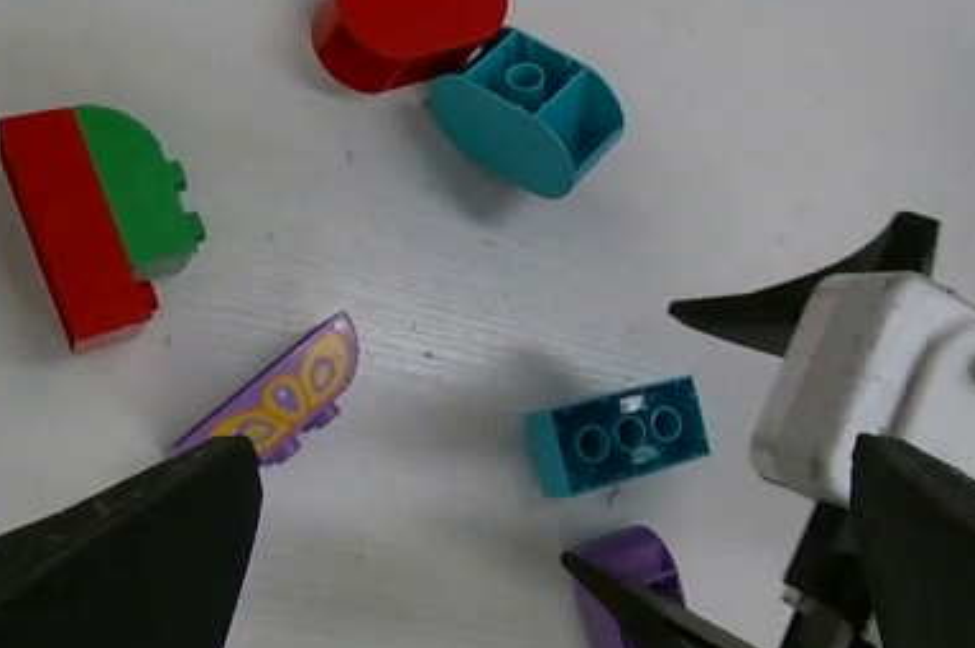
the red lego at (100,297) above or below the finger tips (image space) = above
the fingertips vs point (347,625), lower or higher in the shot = higher
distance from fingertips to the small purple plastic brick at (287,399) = 16 centimetres
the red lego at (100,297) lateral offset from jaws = left by 13 centimetres
